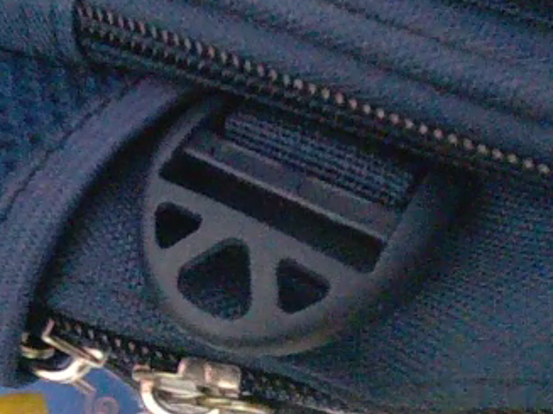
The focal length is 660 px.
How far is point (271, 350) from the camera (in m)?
0.066
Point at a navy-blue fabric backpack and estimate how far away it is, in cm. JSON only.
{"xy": [298, 95], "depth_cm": 7.1}
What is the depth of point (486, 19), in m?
0.070
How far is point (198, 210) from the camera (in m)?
0.071
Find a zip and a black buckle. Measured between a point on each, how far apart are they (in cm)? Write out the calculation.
Zip: at (117, 39), depth ≈ 7.7 cm
Black buckle: at (268, 259), depth ≈ 6.8 cm
Offset in the image plane ≈ 3.0 cm
Depth offset = 7.7 - 6.8 = 0.9 cm
Total distance = √(offset in the image plane² + depth offset²) = √(3.0² + 0.9²) = 3.1 cm
